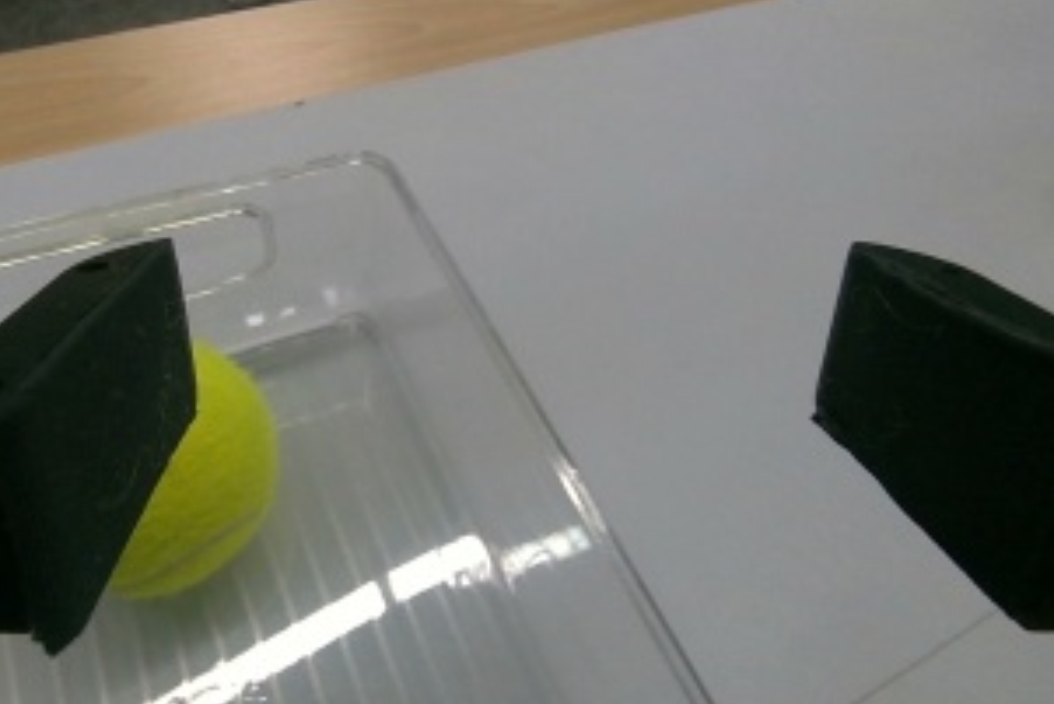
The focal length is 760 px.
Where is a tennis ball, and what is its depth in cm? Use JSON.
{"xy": [215, 492], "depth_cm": 18.0}
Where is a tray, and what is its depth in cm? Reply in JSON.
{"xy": [425, 628], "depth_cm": 21.7}
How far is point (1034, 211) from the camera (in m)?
0.355
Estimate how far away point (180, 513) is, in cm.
17.6
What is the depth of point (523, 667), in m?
0.216
